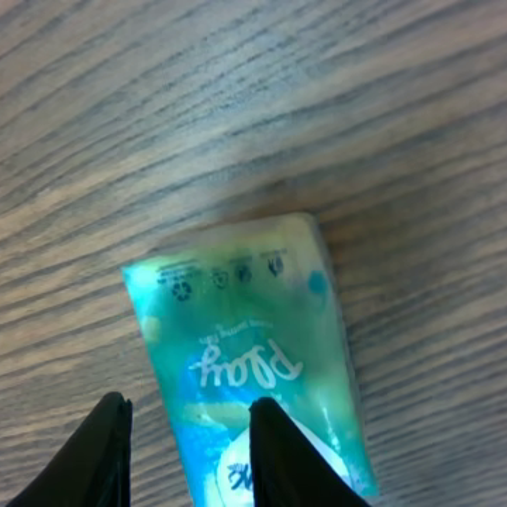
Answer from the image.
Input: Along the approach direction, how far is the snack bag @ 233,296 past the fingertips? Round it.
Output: 2 cm
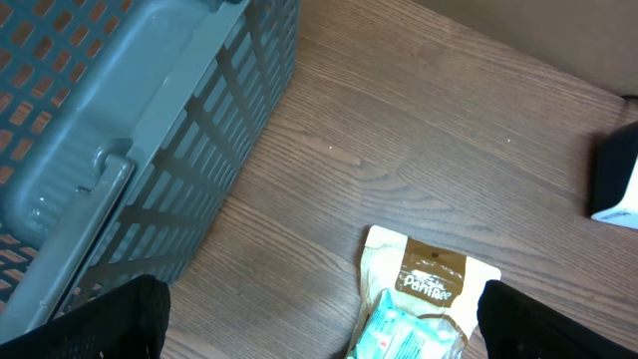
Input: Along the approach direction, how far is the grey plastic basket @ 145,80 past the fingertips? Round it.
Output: 37 cm
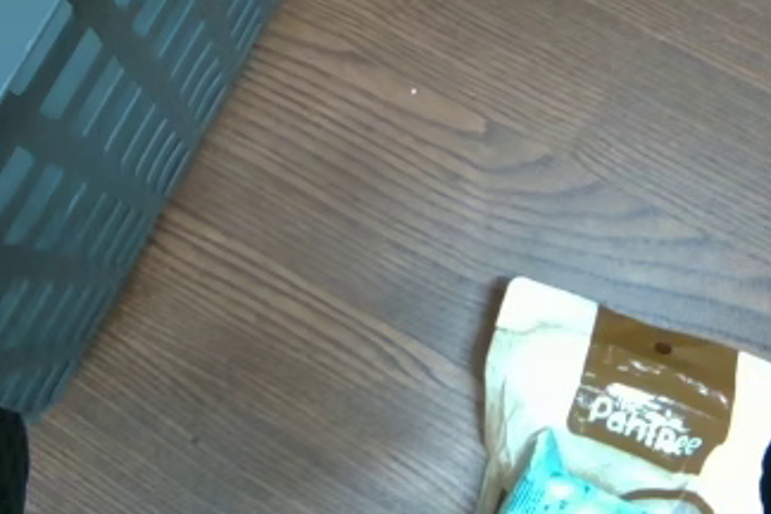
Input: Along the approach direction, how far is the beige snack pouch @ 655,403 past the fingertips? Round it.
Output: 20 cm
